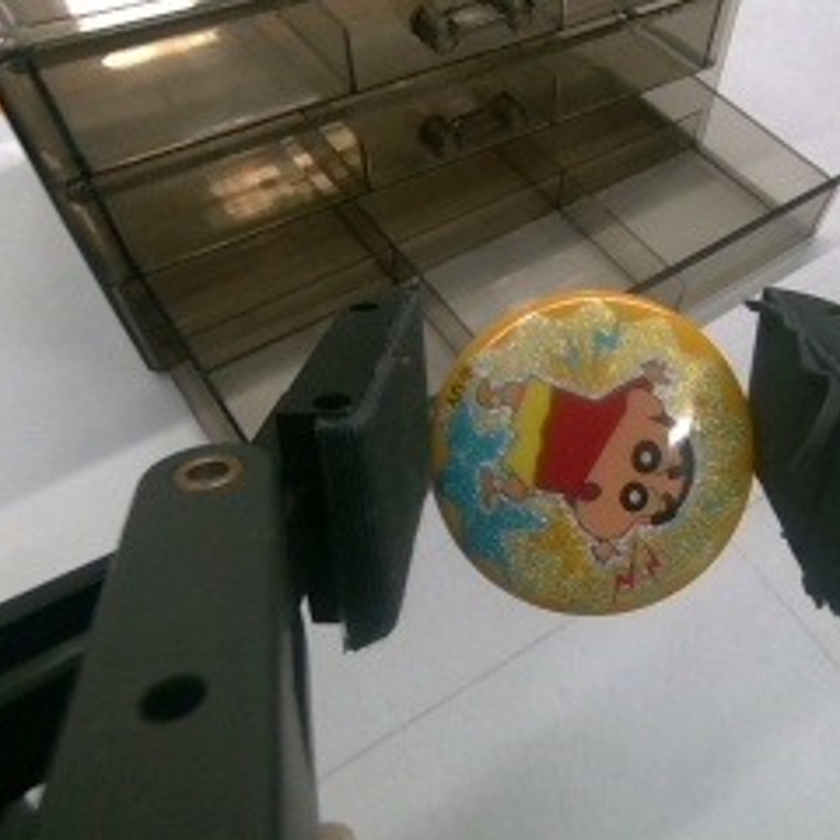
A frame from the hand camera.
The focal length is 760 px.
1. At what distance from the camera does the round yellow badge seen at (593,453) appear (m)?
0.103 m
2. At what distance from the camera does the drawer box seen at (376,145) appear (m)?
0.224 m
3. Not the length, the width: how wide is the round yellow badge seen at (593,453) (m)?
0.045 m
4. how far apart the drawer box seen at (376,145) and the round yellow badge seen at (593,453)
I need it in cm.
15.8 cm
